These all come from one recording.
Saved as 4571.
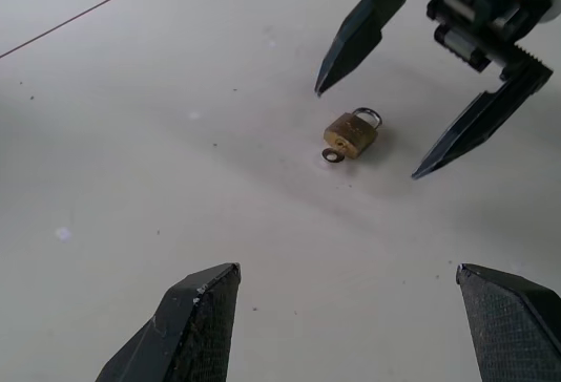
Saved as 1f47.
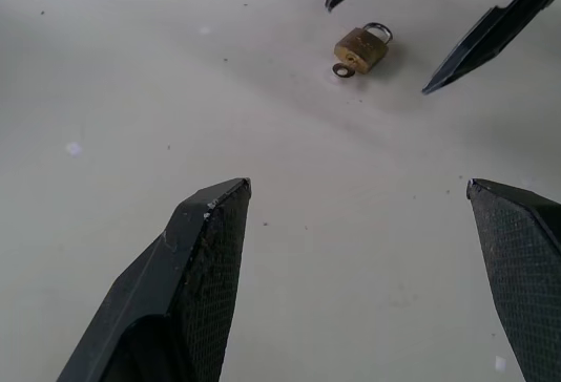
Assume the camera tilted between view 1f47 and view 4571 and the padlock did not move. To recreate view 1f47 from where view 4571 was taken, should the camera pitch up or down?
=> down
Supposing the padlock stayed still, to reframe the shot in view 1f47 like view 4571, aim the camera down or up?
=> up
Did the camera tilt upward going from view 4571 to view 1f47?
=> no
